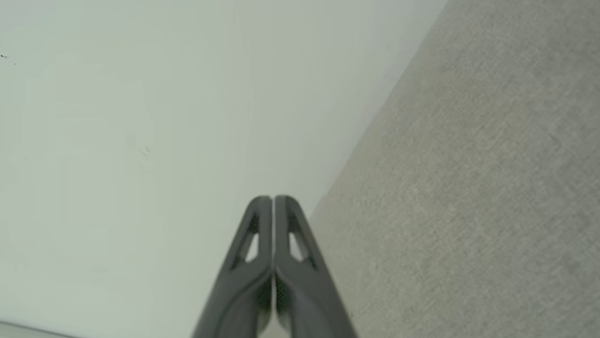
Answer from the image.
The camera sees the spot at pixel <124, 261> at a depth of 82.4cm.
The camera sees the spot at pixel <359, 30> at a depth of 57.5cm.
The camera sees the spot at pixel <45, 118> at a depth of 61.7cm.
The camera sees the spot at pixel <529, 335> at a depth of 18.6cm.
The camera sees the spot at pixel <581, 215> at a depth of 18.2cm.
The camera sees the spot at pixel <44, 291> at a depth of 81.8cm.
